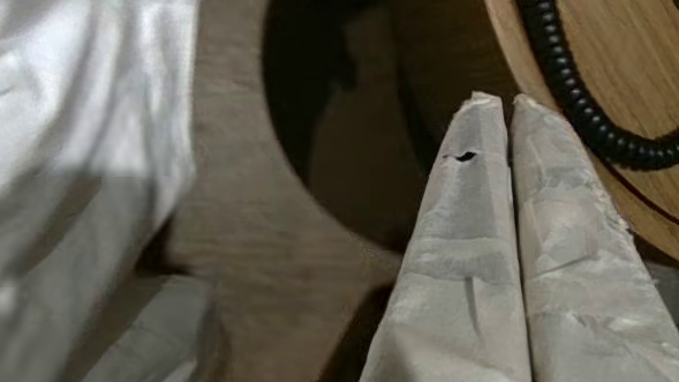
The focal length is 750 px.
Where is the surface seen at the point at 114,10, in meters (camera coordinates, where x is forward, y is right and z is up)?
(0.319, -0.091, 0.074)

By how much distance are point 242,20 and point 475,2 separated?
60.9 cm

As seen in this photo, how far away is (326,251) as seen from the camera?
37.42 inches

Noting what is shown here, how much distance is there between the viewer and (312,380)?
96.3cm

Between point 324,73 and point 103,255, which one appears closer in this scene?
point 103,255

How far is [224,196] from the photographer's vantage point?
0.919 m

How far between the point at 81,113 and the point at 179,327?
5.29 inches

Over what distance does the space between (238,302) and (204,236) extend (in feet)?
0.296

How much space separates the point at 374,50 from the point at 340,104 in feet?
0.267

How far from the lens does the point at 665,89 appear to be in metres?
0.359

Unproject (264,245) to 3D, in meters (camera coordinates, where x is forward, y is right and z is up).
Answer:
(0.933, -0.086, -0.065)

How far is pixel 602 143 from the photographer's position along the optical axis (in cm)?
33.2

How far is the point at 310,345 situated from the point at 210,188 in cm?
23.2

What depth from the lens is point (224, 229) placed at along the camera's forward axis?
0.921 m

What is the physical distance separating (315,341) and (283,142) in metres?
0.251

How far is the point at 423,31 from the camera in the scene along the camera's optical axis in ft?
1.284

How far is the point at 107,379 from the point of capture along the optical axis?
34.1 centimetres

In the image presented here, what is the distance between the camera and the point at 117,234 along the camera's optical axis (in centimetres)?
33.1

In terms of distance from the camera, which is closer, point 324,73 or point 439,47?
point 439,47

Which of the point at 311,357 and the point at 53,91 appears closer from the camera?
the point at 53,91

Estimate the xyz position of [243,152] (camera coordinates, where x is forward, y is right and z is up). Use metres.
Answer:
(0.920, -0.110, 0.046)
